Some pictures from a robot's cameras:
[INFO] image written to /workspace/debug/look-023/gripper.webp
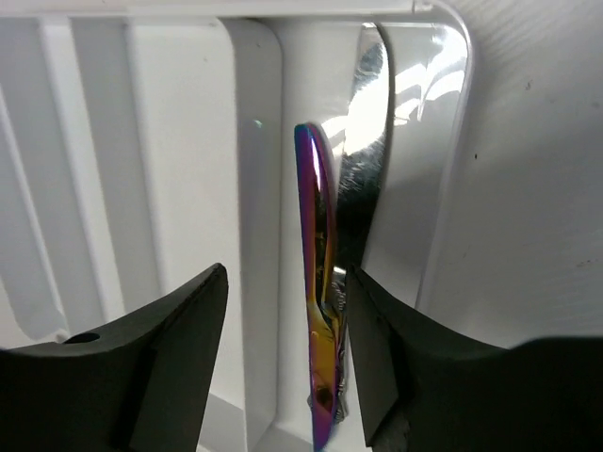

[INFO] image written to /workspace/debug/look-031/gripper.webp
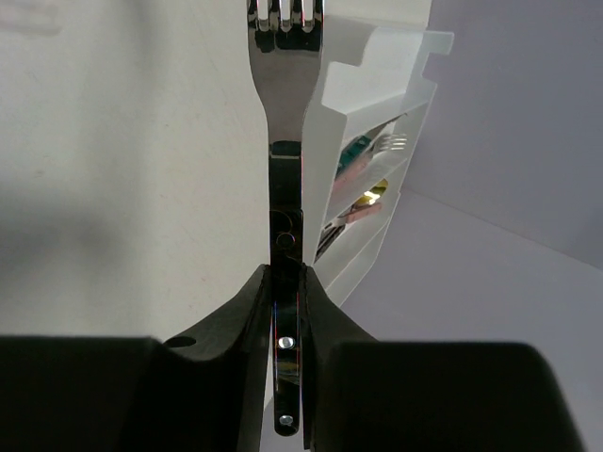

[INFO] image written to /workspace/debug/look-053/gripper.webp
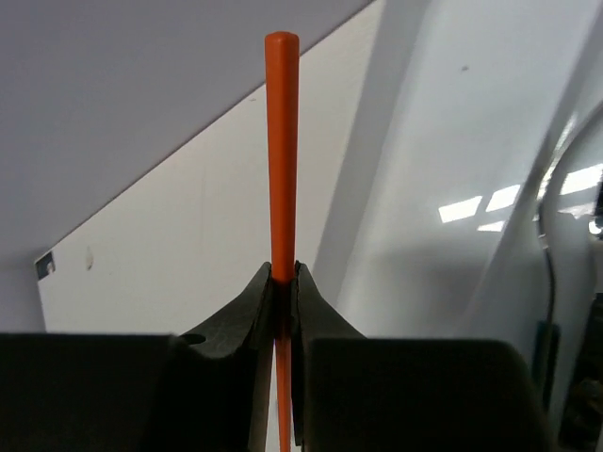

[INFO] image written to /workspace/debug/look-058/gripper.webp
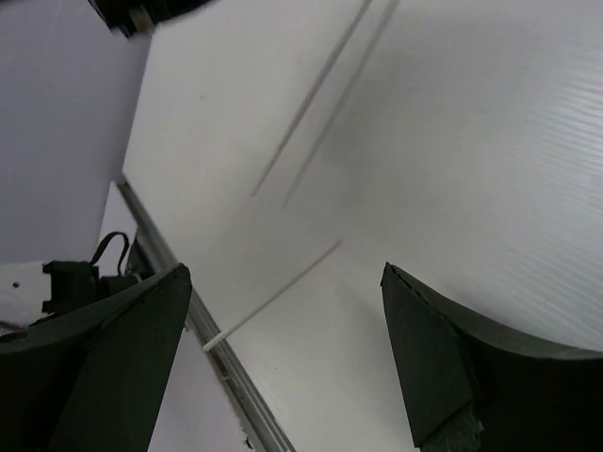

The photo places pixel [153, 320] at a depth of 111 mm.
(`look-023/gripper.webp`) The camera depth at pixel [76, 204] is 284 mm.
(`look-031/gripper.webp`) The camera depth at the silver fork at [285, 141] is 120 mm.
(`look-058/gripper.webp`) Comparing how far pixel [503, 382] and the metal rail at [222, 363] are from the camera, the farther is the metal rail at [222, 363].
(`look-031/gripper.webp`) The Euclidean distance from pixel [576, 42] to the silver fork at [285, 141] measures 418 mm.
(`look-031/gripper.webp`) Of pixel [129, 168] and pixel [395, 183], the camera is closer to pixel [129, 168].
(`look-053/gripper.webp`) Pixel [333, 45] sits 224 mm from the camera.
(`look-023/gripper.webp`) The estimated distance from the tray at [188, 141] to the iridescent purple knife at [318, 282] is 109 mm.
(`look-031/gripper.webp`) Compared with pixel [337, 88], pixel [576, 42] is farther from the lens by 63 mm.
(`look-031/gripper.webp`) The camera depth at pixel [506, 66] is 437 mm.
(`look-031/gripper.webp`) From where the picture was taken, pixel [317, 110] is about 266 mm away.
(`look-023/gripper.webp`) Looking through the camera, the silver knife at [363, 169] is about 170 mm away.
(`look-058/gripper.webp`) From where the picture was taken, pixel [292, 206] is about 327 mm away.
